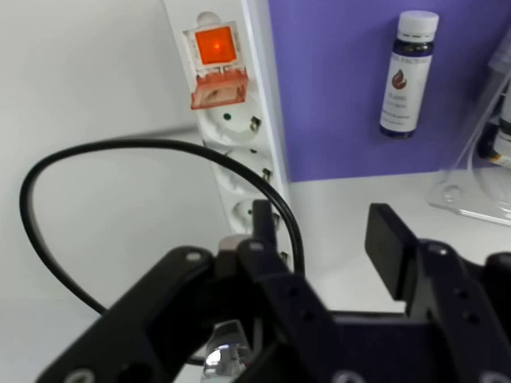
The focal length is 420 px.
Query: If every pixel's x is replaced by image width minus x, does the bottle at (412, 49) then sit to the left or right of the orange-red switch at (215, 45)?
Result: left
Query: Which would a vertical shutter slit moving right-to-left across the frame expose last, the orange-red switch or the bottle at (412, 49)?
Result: the orange-red switch
